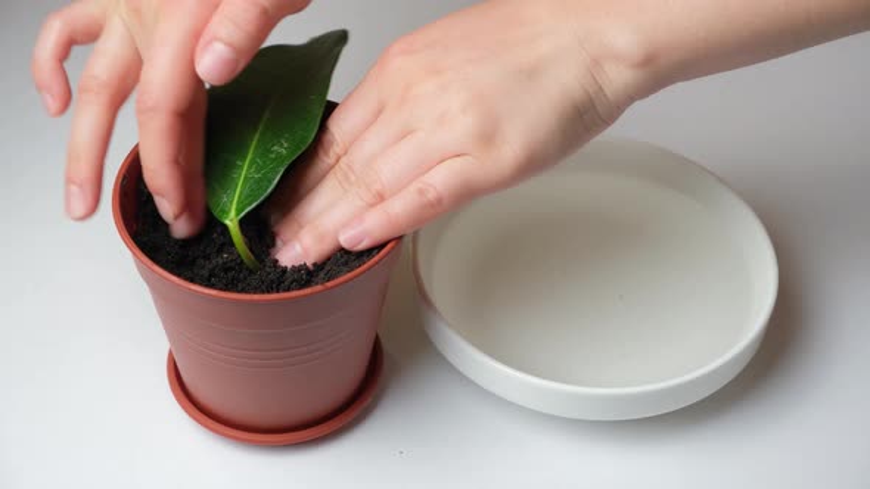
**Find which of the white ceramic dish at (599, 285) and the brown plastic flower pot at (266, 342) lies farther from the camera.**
the white ceramic dish

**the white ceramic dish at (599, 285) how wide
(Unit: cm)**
about 17.3 cm

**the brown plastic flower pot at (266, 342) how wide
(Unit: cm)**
about 12.9 cm

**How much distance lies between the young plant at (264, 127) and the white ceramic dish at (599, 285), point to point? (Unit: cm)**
about 19.3 cm

